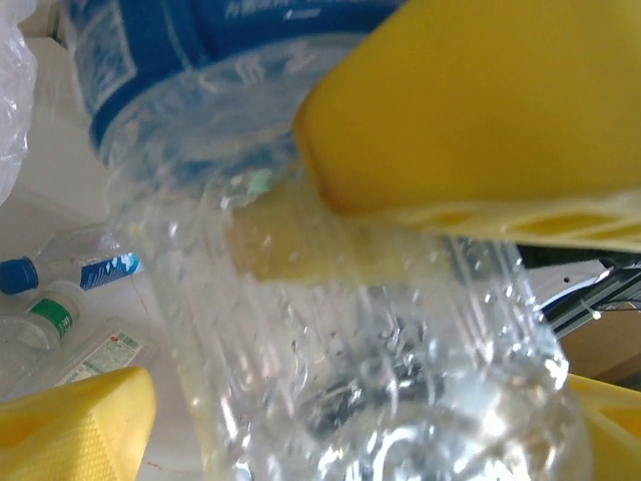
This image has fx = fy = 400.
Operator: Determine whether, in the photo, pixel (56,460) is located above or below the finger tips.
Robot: Below
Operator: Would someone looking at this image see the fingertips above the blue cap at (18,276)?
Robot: No
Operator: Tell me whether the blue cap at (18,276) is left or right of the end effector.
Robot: left
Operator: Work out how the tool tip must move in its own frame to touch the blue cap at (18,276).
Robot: 26.8 cm to the left, then 10.4 cm down, then 22.3 cm forward
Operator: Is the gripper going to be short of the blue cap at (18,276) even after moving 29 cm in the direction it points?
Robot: No
